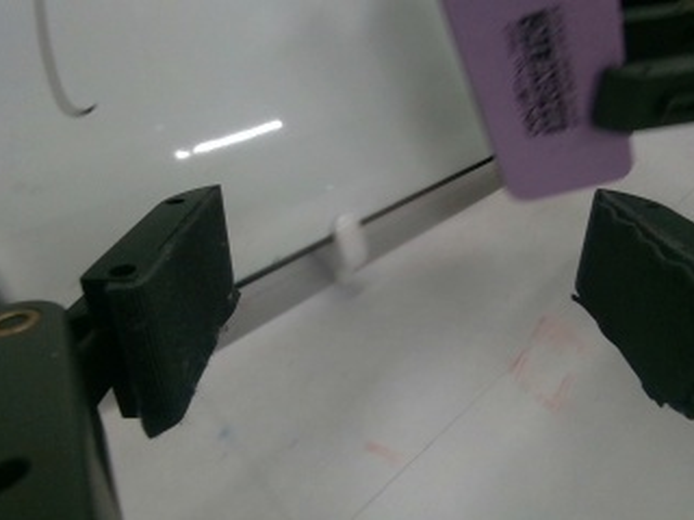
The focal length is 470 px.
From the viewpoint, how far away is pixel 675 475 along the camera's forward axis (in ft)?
0.642

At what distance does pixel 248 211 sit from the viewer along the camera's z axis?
17.2 cm

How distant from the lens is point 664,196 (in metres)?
0.330

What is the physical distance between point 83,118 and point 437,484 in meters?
0.167

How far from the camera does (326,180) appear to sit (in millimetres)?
190

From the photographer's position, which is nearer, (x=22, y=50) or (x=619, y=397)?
(x=22, y=50)

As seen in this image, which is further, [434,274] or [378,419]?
[434,274]

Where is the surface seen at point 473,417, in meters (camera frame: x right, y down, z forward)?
(0.053, 0.065, 0.191)

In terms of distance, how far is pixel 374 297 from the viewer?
216mm

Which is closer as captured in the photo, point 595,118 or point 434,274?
point 595,118

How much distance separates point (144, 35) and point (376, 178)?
4.01 inches

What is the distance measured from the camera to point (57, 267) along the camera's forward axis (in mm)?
139

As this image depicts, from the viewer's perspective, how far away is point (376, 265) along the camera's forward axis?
22.8 centimetres

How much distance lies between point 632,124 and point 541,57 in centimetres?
3.9

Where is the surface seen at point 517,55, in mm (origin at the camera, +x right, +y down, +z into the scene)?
(60, -72, 160)

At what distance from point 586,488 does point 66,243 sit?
206 mm

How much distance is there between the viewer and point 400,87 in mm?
206

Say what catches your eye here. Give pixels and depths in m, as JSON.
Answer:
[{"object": "small white clip", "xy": [348, 239], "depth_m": 0.195}]
